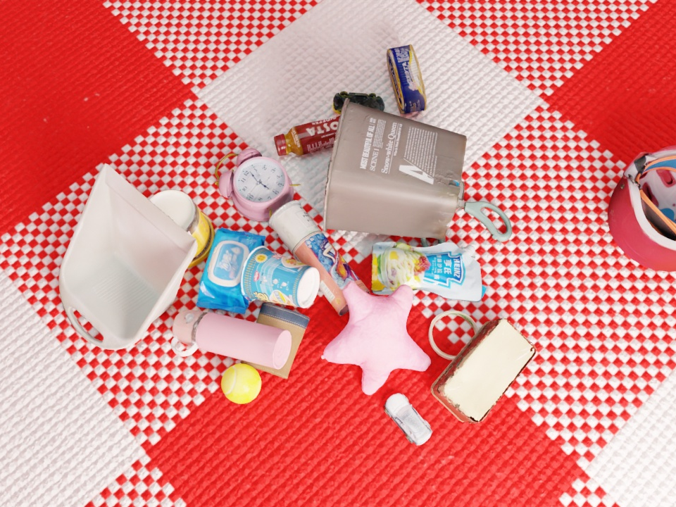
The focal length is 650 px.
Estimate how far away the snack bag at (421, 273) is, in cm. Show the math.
Edge pixels: (371, 266), (481, 274)
Physical size across the view ≈ 19.3 cm
Size in the image = √((481 - 371)² + (274 - 266)²) = 110 px
Distance = focal length · physical size / size in the image = 650 · 19.3 / 110 = 114.0 cm
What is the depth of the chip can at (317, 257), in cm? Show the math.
Edge pixels: (273, 213), (347, 308)
Physical size across the view ≈ 21.5 cm
Size in the image = √((347 - 273)² + (308 - 213)²) = 120 px
Distance = focal length · physical size / size in the image = 650 · 21.5 / 120 = 116.5 cm
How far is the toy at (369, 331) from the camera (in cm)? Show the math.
Edge pixels: (368, 292), (368, 394)
Physical size across the view ≈ 16.9 cm
Size in the image = 394 - 292 = 102 px
Distance = focal length · physical size / size in the image = 650 · 16.9 / 102 = 107.7 cm
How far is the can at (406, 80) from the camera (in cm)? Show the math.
Edge pixels: (398, 46), (416, 114)
Physical size across the view ≈ 14.0 cm
Size in the image = √((416 - 398)² + (114 - 46)²) = 70 px
Distance = focal length · physical size / size in the image = 650 · 14.0 / 70 = 130.0 cm
